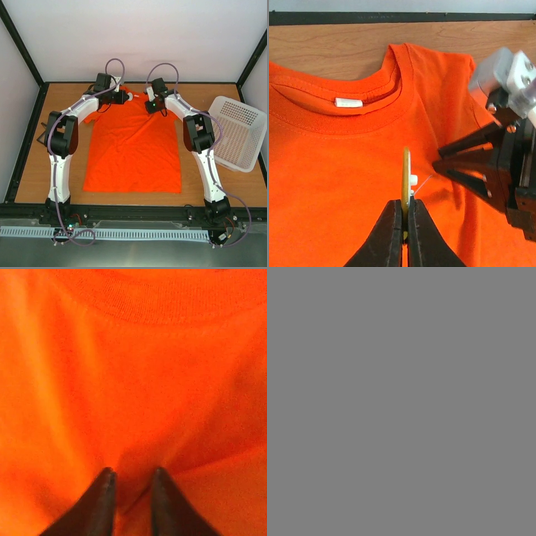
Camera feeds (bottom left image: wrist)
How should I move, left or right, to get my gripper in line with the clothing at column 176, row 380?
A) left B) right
B
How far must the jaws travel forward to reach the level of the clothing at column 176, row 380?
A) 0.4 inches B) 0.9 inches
B
